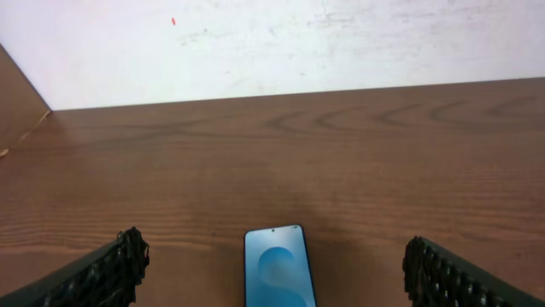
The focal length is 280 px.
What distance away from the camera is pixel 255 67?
1.833ft

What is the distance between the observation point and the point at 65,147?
0.54 m

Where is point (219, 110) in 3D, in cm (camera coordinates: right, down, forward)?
(-10.8, -8.8, 57.5)

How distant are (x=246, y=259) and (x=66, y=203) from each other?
312 millimetres

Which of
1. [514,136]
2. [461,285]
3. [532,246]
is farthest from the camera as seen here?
[514,136]

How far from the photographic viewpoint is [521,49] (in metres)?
0.52

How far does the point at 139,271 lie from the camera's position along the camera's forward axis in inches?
3.89

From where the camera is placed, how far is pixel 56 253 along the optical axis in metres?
0.36

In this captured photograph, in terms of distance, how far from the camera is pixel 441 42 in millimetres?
513

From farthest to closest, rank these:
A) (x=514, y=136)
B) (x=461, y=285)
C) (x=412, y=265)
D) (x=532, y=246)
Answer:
1. (x=514, y=136)
2. (x=532, y=246)
3. (x=412, y=265)
4. (x=461, y=285)

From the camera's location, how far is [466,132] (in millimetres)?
453

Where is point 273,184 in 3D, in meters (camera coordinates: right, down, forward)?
(0.002, 0.046, 0.415)

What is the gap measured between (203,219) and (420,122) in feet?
1.30

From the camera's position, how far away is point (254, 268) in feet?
1.03

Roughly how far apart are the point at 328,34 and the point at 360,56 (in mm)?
79

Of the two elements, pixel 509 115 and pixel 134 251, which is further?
pixel 509 115

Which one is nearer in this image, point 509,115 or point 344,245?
point 344,245

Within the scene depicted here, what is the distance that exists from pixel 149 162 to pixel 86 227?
0.446ft

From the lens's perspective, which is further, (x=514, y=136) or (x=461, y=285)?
(x=514, y=136)

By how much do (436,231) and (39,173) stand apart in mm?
635

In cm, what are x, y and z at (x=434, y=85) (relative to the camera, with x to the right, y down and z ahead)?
(33.3, -14.1, 56.4)

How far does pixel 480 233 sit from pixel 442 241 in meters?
0.05

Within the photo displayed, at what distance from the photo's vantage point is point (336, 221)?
35.7 cm
